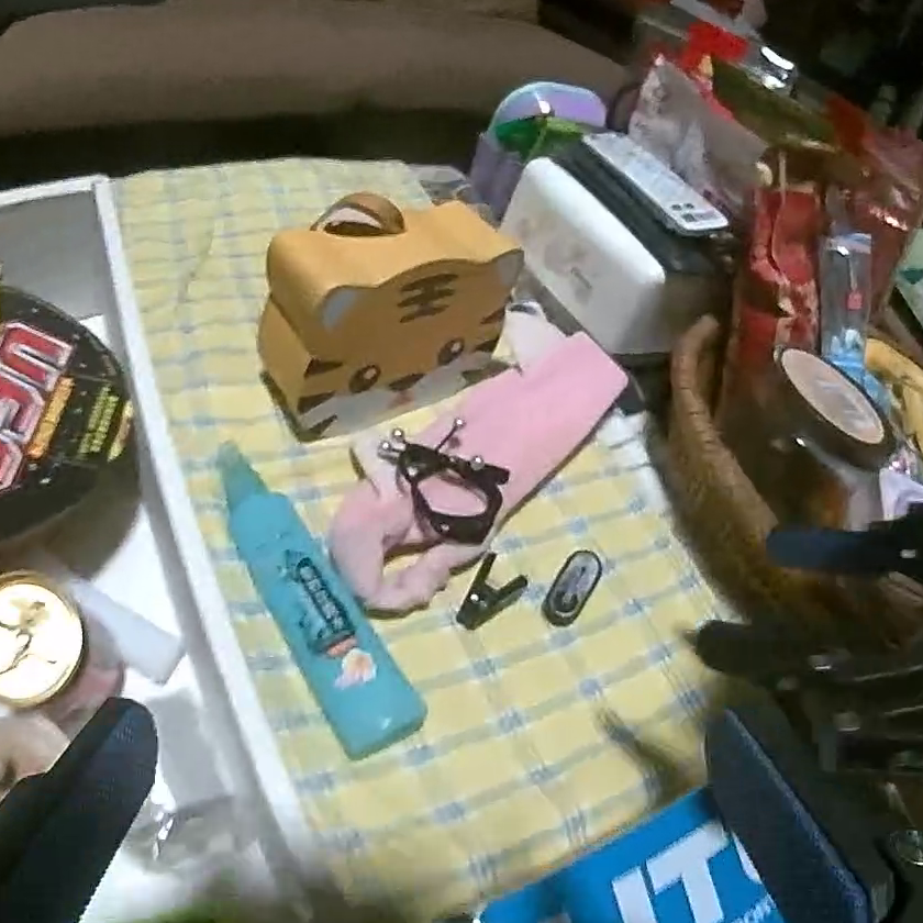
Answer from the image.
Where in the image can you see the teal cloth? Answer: not in the image
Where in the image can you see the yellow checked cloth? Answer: [538, 744]
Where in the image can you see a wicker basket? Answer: [714, 480]
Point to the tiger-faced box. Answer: [390, 326]
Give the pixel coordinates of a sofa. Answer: [175, 51]
